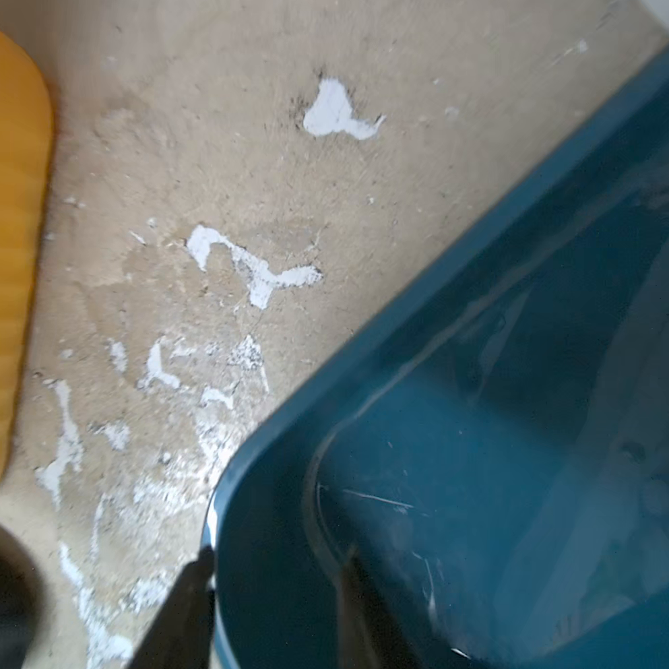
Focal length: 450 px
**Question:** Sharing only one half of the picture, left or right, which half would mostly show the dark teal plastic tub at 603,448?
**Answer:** right

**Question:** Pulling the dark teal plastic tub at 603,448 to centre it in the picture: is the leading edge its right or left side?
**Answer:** left

